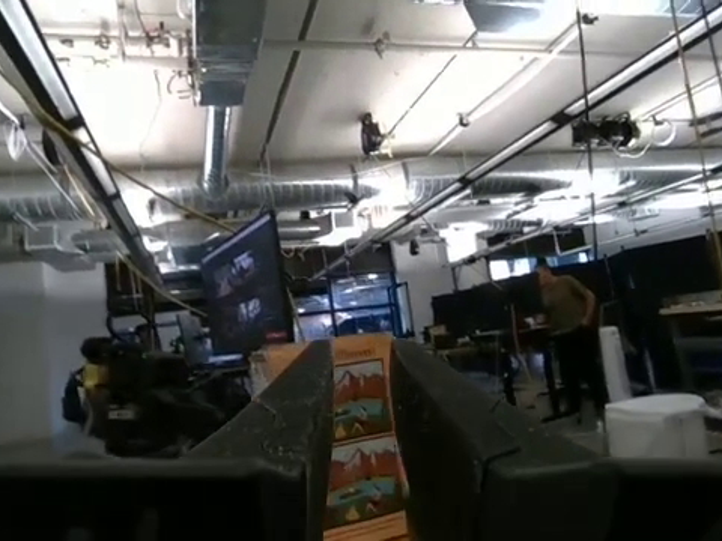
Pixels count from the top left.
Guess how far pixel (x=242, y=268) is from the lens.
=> approx. 1.451 m
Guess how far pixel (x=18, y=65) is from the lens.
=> approx. 1.825 m
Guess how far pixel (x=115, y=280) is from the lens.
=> approx. 5.089 m
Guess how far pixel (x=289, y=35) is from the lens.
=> approx. 3.075 m
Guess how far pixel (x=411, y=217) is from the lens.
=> approx. 5.642 m
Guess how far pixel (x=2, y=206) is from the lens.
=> approx. 3.996 m
